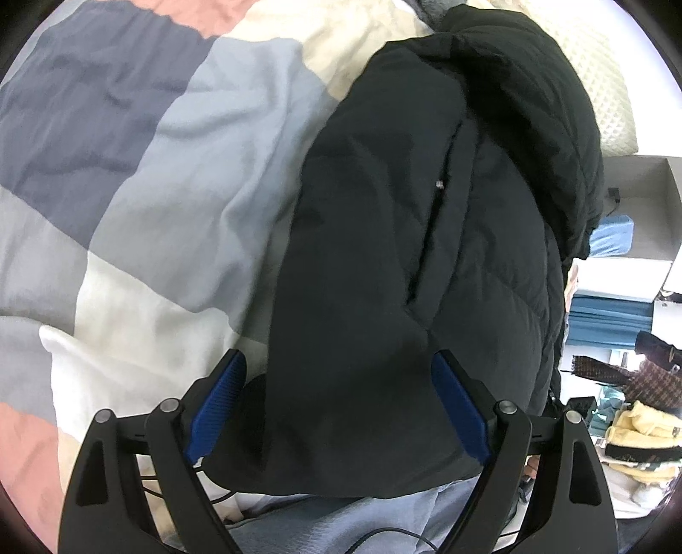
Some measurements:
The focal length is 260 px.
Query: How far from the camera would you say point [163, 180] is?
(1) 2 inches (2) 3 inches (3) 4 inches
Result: (3) 4 inches
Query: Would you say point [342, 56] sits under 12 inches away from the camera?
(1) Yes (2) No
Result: (1) Yes
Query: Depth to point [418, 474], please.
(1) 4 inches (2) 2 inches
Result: (1) 4 inches
